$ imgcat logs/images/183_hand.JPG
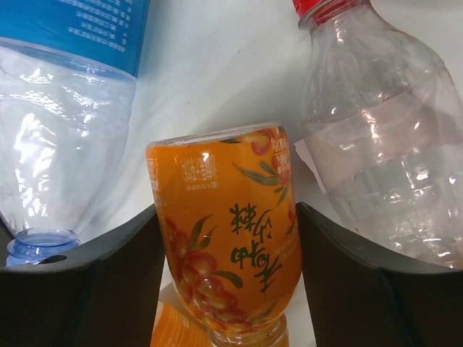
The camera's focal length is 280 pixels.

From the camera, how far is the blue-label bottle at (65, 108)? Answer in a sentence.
Measured from the camera, the blue-label bottle at (65, 108) is 12.5 cm away.
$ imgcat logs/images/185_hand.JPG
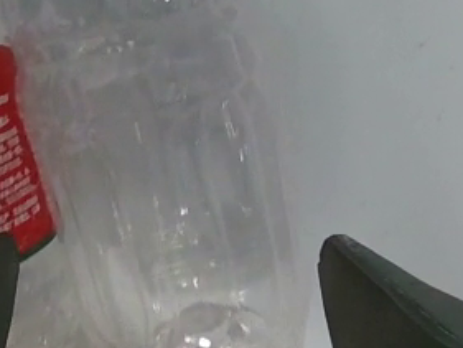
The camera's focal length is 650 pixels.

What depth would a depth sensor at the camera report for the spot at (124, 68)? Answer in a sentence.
The distance between the lens and the spot at (124, 68) is 19.0 cm.
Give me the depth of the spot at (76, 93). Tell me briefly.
The spot at (76, 93) is at a depth of 19.3 cm.
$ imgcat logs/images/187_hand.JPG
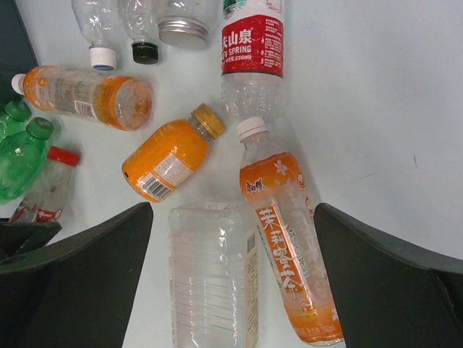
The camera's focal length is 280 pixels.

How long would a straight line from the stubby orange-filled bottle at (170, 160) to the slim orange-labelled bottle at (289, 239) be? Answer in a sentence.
In the real scene, the stubby orange-filled bottle at (170, 160) and the slim orange-labelled bottle at (289, 239) are separated by 14.4 cm, point to point.
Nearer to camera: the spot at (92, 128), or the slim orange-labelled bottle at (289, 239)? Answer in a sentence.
Out of the spot at (92, 128) and the slim orange-labelled bottle at (289, 239), closest to the camera is the slim orange-labelled bottle at (289, 239).
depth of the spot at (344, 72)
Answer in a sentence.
The distance from the camera to the spot at (344, 72) is 28.6 cm.
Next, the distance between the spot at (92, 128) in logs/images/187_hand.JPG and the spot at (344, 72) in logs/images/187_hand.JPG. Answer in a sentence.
A string stretched from the spot at (92, 128) in logs/images/187_hand.JPG to the spot at (344, 72) in logs/images/187_hand.JPG would measure 34.5 cm.
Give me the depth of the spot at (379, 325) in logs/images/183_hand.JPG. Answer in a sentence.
The spot at (379, 325) in logs/images/183_hand.JPG is at a depth of 6.5 cm.
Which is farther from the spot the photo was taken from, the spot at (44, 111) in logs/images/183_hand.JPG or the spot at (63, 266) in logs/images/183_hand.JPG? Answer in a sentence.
Out of the spot at (44, 111) in logs/images/183_hand.JPG and the spot at (63, 266) in logs/images/183_hand.JPG, the one further from the camera is the spot at (44, 111) in logs/images/183_hand.JPG.
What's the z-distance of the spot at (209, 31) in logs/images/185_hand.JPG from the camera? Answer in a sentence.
From the lens, the spot at (209, 31) in logs/images/185_hand.JPG is about 18.6 cm away.
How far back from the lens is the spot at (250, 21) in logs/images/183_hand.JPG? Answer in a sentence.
From the lens, the spot at (250, 21) in logs/images/183_hand.JPG is about 15.6 cm away.
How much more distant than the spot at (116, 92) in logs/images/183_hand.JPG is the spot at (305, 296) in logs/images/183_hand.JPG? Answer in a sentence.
The camera's distance to the spot at (305, 296) in logs/images/183_hand.JPG is greater than its distance to the spot at (116, 92) in logs/images/183_hand.JPG by 3.8 cm.
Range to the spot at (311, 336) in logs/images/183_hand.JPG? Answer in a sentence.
The spot at (311, 336) in logs/images/183_hand.JPG sits 17.1 cm from the camera.
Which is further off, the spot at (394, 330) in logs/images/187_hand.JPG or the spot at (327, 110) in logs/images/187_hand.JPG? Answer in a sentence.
For the spot at (394, 330) in logs/images/187_hand.JPG versus the spot at (327, 110) in logs/images/187_hand.JPG, the deeper object is the spot at (327, 110) in logs/images/187_hand.JPG.
